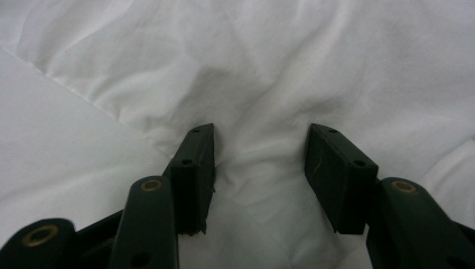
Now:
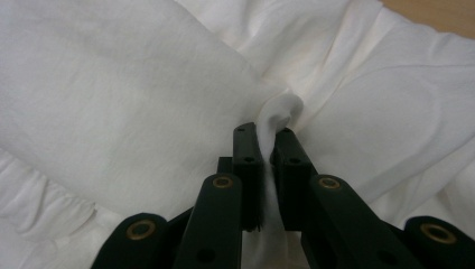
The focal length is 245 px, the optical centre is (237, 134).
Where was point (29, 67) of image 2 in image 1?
out of view
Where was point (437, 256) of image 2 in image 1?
on the gripper
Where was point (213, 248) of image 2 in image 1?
on the gripper
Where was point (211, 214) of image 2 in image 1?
on the gripper
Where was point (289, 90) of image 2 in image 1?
hidden
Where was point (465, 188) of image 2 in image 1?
out of view
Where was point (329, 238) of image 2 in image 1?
on the gripper
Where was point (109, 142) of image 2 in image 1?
hidden
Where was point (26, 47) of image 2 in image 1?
out of view
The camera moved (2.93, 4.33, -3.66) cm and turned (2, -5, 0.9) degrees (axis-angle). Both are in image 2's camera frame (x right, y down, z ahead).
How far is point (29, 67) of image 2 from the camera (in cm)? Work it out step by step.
In image 1: out of view, so can't triangulate
Estimated depth ≈ 15.3 cm
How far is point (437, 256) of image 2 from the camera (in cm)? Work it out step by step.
In image 1: it moves with the camera, so can't triangulate
Estimated depth ≈ 5.0 cm
